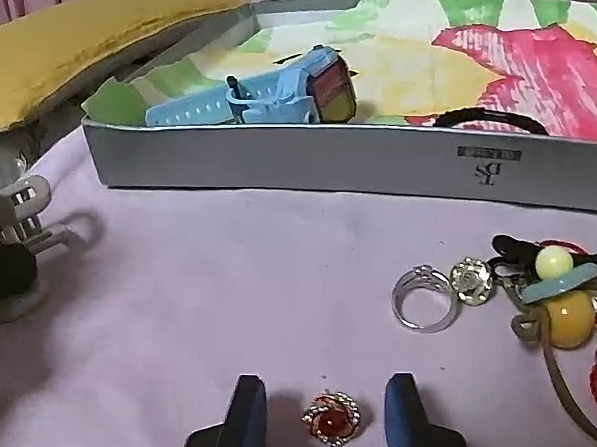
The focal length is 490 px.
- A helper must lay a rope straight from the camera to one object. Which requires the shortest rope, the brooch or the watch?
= the brooch
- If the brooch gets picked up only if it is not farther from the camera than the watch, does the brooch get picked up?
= yes
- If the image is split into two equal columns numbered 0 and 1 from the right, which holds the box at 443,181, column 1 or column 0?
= column 0
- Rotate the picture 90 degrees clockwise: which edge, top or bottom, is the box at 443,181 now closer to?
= bottom
